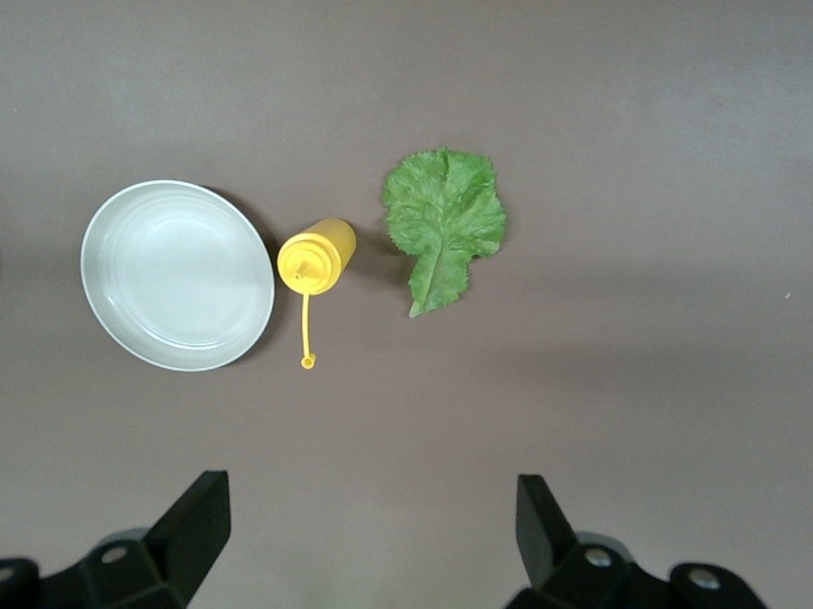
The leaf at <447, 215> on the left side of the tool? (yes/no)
no
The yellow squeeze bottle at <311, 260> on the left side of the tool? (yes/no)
yes
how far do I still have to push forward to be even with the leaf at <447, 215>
It's 0.329 m.
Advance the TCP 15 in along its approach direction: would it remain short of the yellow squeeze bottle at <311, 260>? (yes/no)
no
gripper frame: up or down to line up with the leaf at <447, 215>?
It's up in the gripper's frame.
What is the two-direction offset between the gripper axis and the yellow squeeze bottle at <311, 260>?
Shift 0.058 m left and 0.070 m up.
